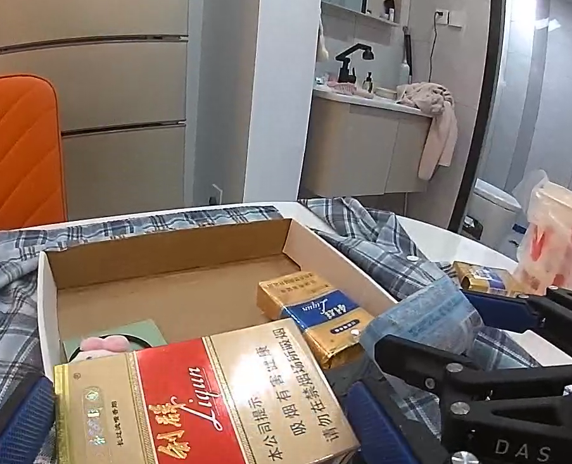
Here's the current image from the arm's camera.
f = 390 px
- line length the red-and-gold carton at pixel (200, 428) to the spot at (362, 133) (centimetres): 151.9
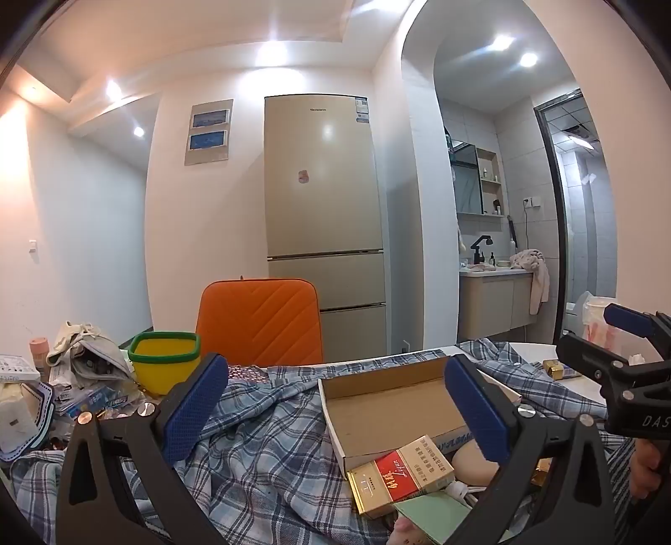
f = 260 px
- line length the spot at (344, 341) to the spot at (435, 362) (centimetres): 77.5
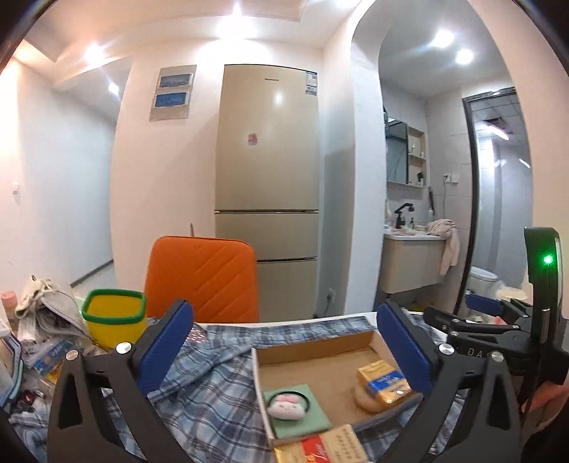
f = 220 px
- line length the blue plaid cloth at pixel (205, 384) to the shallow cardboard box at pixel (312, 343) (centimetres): 19.7
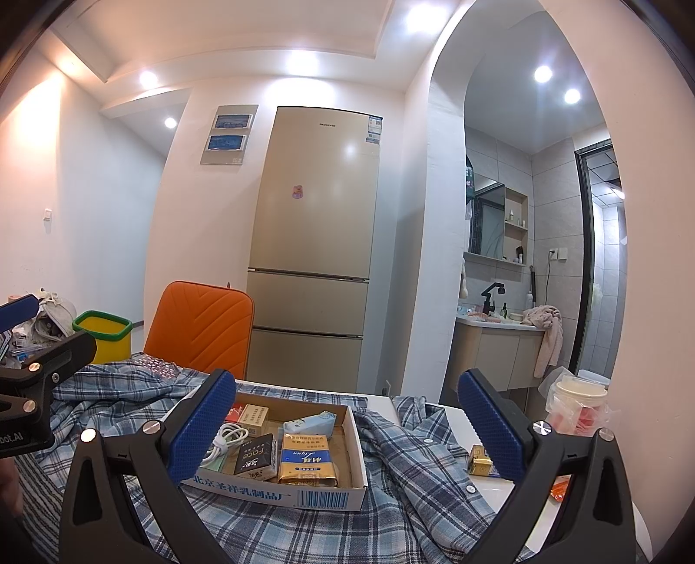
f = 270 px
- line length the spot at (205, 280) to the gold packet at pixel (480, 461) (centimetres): 169.4
